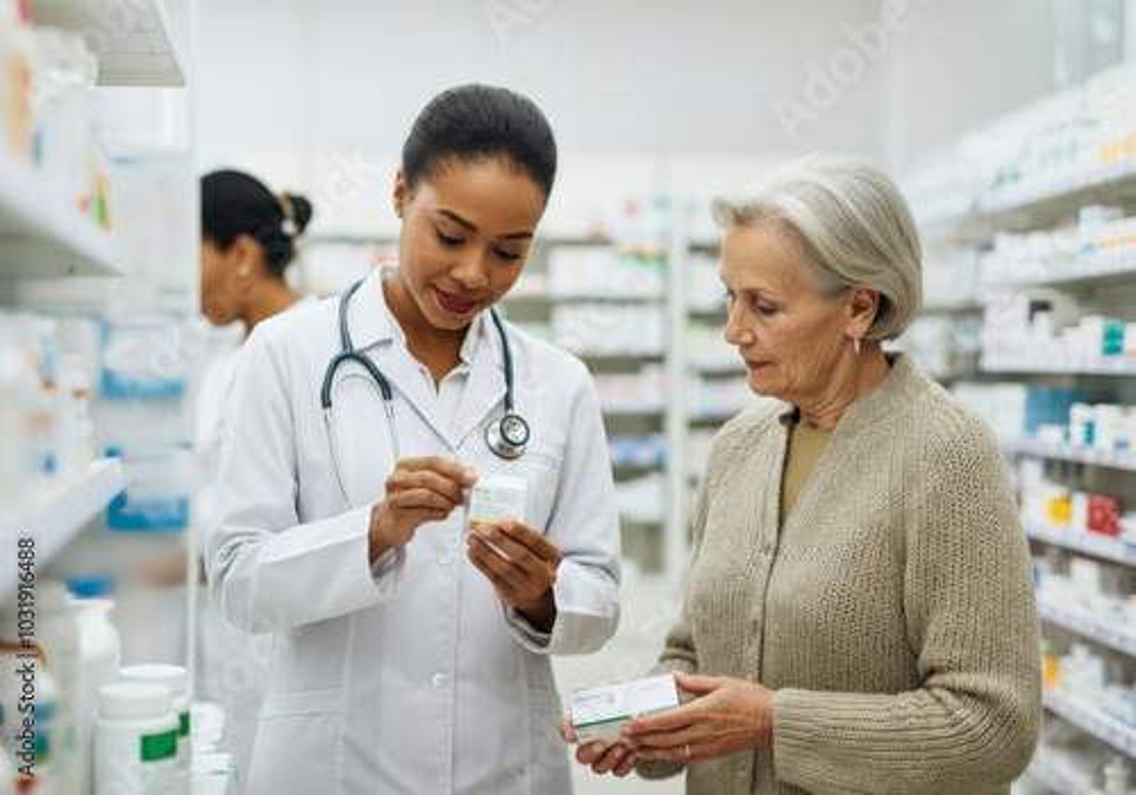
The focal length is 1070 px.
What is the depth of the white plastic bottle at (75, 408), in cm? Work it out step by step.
Edges: (75, 354), (75, 475)
True size ≈ 16.1 cm
Size in the image = 475 - 354 = 121 px
Distance = focal length * true size / size in the image = 1070 * 16.1 / 121 = 142.4 cm
